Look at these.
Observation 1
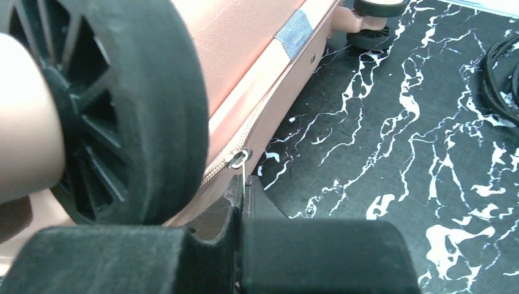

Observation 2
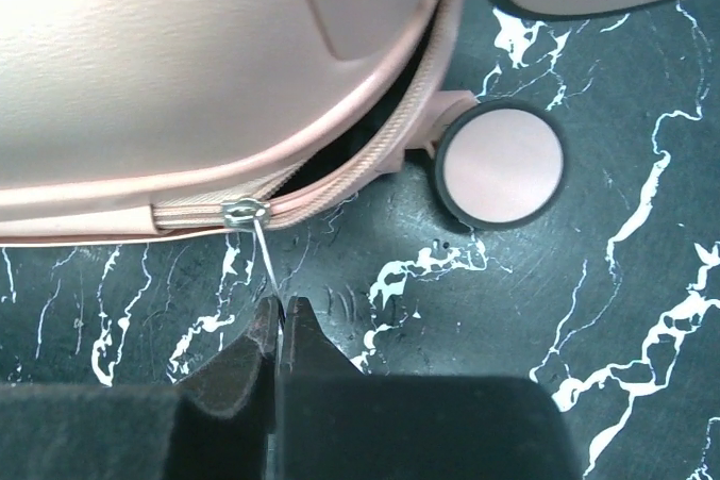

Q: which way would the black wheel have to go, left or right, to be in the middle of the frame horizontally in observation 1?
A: Left
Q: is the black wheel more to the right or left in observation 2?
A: Right
